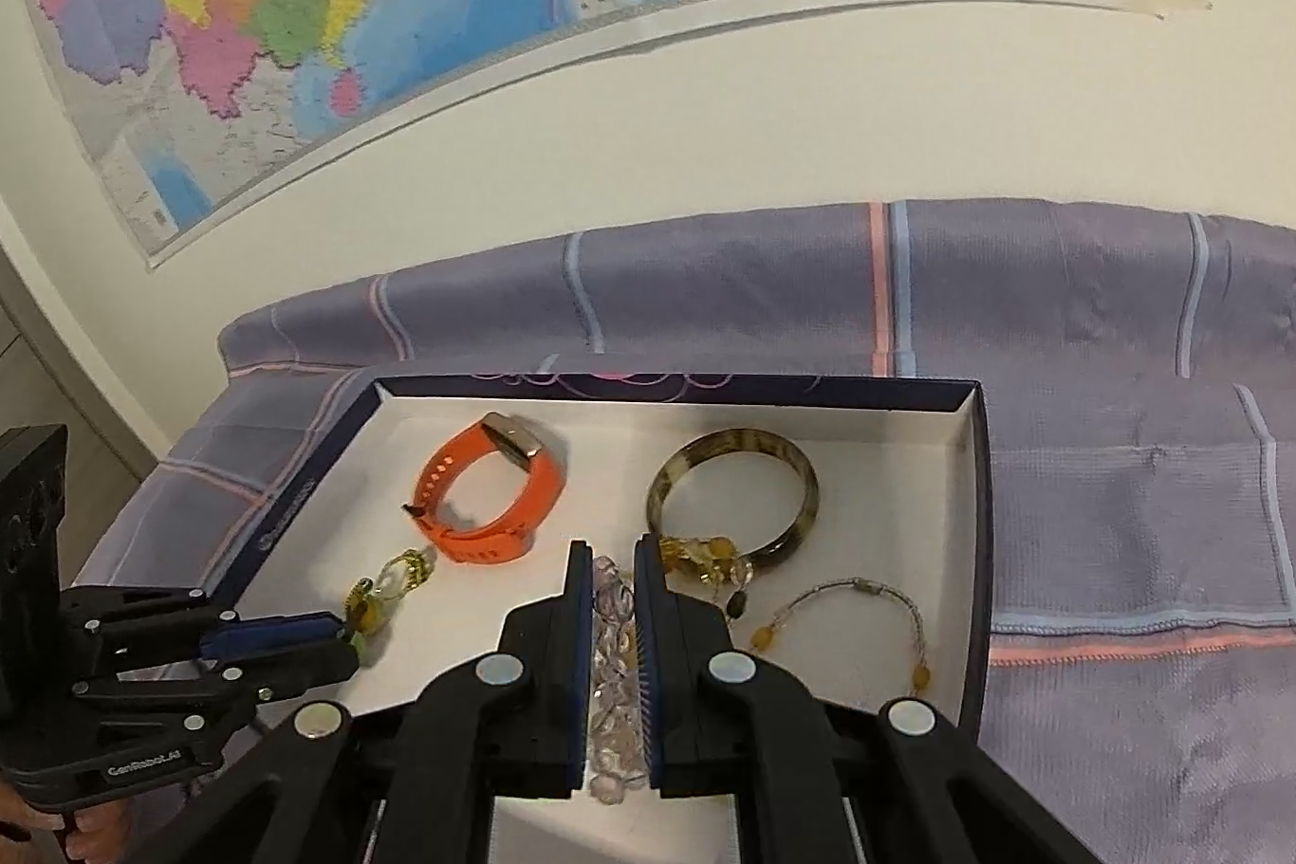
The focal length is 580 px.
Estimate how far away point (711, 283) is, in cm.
28.3
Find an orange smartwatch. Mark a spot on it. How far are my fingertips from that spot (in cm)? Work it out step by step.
Where the fingertips would meet: pixel (613, 574), depth ≈ 12.9 cm
Orange smartwatch: pixel (508, 535), depth ≈ 21.0 cm
Forward = object depth − fingertip depth = 21.0 − 12.9 = 8.1 cm
Right of the fingertips ≈ -3.8 cm
Down from the fingertips ≈ 0.8 cm
Straight-line distance = √(forward² + right² + down²) = √(8.1² + (-3.8)² + 0.8²) = 9.0 cm
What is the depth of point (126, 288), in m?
0.66
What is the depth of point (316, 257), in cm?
42.9
